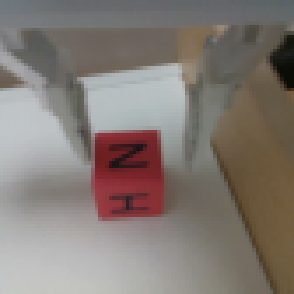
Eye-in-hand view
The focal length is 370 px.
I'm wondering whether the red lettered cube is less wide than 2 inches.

Yes

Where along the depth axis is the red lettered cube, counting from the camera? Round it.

I'd estimate 7 inches.

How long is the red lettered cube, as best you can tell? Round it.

Estimated 2 inches.

